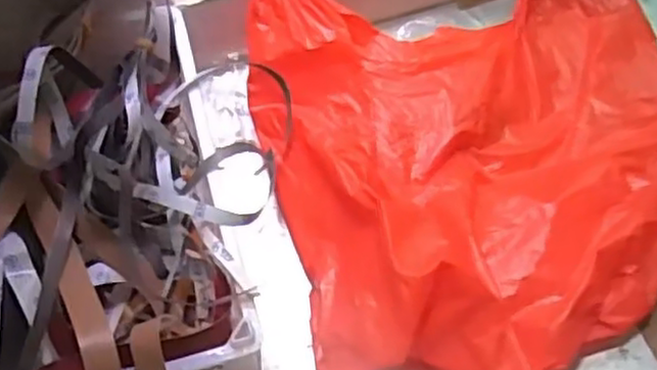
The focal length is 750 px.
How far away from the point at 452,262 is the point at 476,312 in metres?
0.05

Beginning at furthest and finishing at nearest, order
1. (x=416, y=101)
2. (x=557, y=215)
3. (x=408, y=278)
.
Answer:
(x=416, y=101) → (x=557, y=215) → (x=408, y=278)

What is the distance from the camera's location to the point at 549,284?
2.217 feet

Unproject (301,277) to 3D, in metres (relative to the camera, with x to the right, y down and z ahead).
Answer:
(-0.027, 0.092, 0.745)

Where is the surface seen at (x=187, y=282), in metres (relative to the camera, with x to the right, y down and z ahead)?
(-0.134, 0.092, 0.703)

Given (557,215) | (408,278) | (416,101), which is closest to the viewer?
(408,278)

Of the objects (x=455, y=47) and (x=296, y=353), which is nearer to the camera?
(x=296, y=353)

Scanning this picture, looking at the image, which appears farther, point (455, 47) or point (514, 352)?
point (455, 47)

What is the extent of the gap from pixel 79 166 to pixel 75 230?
5.9 centimetres

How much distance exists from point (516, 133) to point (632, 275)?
0.641 ft

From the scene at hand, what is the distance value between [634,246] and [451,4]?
1.251ft

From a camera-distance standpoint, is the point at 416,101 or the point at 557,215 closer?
the point at 557,215

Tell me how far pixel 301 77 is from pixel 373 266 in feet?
0.69

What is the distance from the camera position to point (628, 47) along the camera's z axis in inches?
33.31

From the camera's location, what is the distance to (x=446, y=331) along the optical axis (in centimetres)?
63.7

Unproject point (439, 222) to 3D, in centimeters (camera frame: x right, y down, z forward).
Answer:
(9.9, 3.3, 67.3)

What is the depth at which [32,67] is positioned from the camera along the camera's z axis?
60.4cm

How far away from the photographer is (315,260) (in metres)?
0.73

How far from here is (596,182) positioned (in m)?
0.71

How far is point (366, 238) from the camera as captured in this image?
2.223 ft

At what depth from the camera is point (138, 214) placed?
66.9 cm

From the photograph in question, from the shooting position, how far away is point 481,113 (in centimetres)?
79.7

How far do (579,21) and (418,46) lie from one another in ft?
0.65
